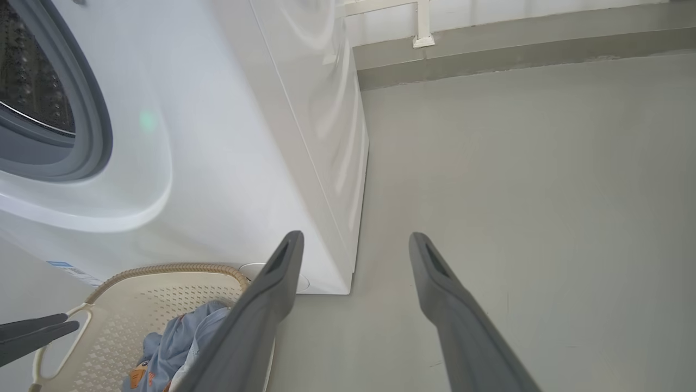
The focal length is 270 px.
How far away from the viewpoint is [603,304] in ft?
1.122

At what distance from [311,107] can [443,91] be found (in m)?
0.670

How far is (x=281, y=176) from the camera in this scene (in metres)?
0.234

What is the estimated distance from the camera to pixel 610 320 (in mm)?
327

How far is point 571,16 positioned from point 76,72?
1265mm

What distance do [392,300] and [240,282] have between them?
0.226 meters

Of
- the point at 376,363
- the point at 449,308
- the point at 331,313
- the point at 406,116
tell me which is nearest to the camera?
the point at 449,308

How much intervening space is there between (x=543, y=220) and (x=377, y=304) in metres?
0.314

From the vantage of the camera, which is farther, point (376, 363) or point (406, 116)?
point (406, 116)

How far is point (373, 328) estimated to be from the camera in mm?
392

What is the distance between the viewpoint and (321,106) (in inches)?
12.67

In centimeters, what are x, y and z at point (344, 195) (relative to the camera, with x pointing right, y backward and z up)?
(-0.4, -40.8, -0.1)

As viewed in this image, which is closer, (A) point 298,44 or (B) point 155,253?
(A) point 298,44

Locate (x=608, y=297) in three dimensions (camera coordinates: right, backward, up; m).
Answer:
(0.354, -0.346, -0.139)

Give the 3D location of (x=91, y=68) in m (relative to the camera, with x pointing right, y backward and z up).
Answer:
(-0.198, -0.197, 0.098)

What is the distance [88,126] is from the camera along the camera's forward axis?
23.6cm

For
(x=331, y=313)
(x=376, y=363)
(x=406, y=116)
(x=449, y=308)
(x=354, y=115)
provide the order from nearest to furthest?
(x=449, y=308)
(x=376, y=363)
(x=331, y=313)
(x=354, y=115)
(x=406, y=116)

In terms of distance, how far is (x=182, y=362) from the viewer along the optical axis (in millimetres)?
344

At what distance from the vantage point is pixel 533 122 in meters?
0.626

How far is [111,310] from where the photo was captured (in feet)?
1.308

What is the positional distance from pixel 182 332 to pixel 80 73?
1.088 ft

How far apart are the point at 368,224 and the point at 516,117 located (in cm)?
46.7
